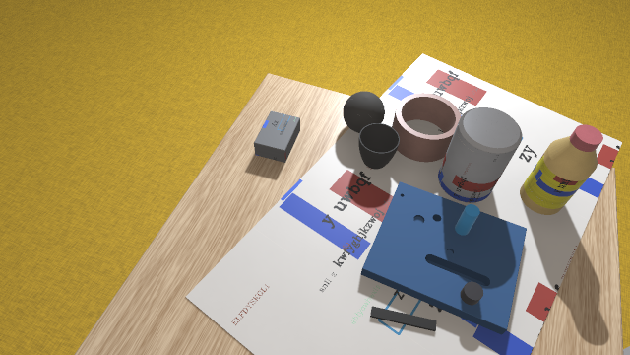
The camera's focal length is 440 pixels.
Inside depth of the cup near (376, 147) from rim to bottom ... 4.2 cm
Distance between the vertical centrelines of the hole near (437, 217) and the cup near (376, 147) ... 12.7 cm
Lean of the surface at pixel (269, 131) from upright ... 90°
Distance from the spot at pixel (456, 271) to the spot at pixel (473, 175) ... 11.9 cm
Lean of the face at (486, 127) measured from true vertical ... 90°
